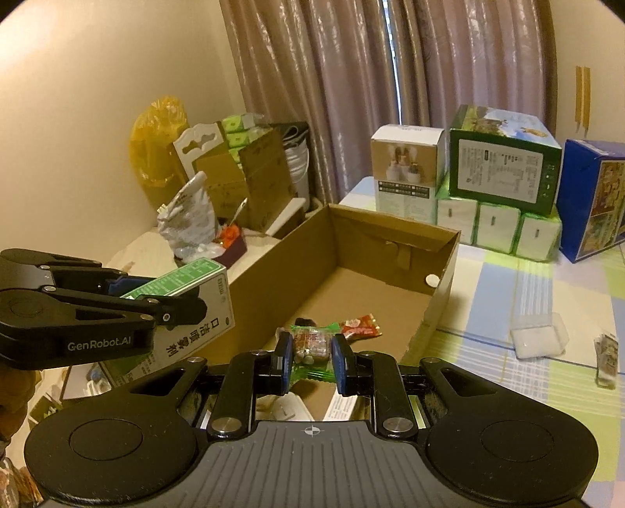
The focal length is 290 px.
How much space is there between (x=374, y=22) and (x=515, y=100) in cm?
79.5

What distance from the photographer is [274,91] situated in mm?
1631

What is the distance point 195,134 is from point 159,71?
1.756 feet

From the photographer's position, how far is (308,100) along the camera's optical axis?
147.7 centimetres

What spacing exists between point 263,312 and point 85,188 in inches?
54.58

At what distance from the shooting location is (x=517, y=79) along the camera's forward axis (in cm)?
90.5

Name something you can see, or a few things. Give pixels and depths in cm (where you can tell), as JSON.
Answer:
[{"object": "red wrapper", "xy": [361, 326], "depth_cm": 40.7}, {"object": "white carton", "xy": [406, 172], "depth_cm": 53.5}, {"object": "spray box", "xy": [216, 302], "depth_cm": 21.0}, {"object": "green carton", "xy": [504, 172], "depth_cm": 39.6}, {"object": "blue carton", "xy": [590, 195]}, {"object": "green-wrapped candy", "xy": [313, 344], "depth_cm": 13.8}]

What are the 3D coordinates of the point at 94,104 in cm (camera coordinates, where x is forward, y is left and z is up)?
(99.6, 110.2, 84.2)

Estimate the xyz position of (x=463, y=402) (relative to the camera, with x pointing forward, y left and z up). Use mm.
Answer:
(61, -38, -33)

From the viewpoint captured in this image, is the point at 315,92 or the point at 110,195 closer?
the point at 110,195

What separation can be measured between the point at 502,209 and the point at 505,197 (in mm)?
23

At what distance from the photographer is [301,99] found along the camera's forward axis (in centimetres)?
151.2

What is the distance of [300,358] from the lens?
0.135 meters

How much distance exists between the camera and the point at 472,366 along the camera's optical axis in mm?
336

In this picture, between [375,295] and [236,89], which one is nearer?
[375,295]

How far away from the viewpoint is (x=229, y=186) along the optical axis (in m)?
1.186

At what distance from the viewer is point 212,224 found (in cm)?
117.6

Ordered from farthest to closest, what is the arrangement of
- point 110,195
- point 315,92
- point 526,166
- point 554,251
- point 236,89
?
point 236,89 > point 315,92 > point 110,195 > point 554,251 > point 526,166
